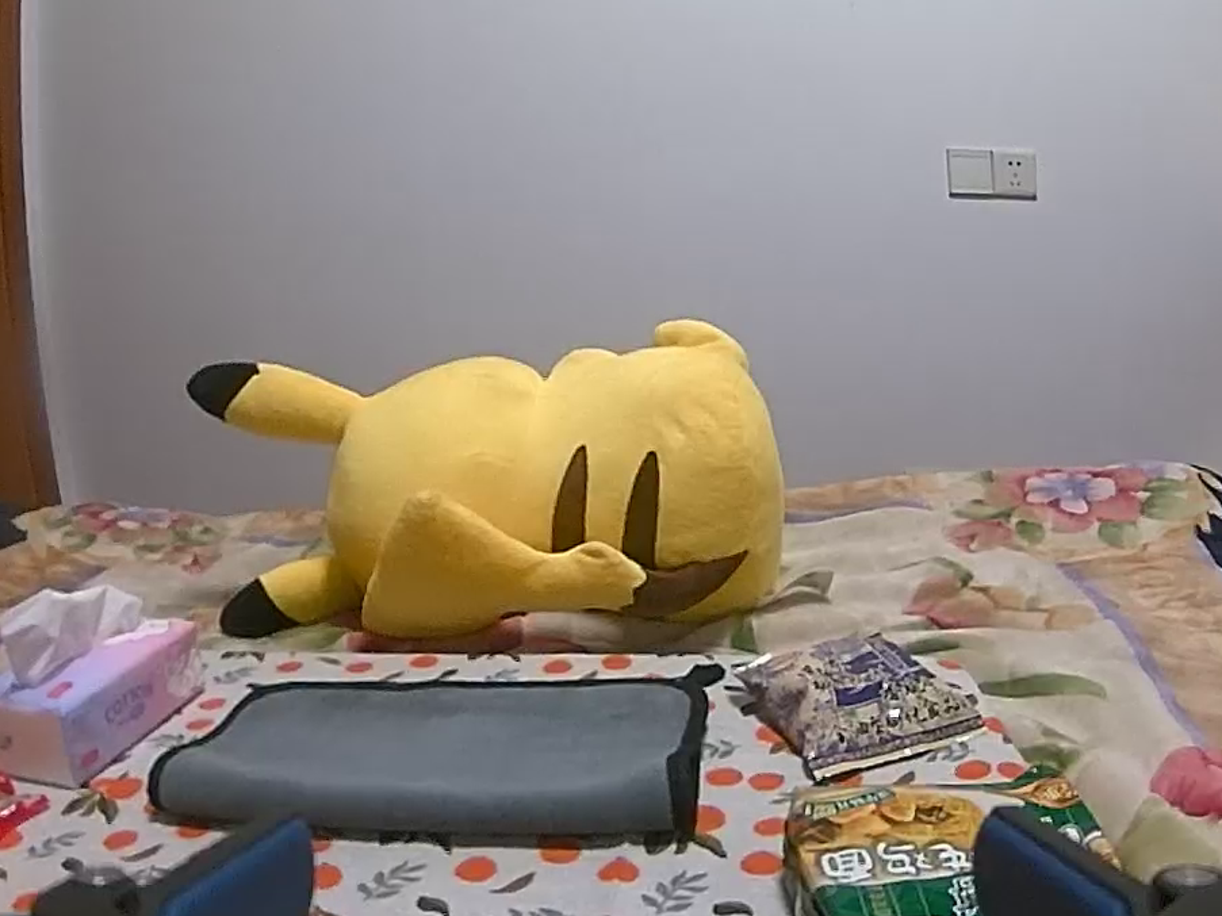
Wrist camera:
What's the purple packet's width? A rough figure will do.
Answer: Approximately 113 mm.
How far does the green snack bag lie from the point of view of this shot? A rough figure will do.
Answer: That's 370 mm.
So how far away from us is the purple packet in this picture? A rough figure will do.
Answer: Approximately 562 mm.
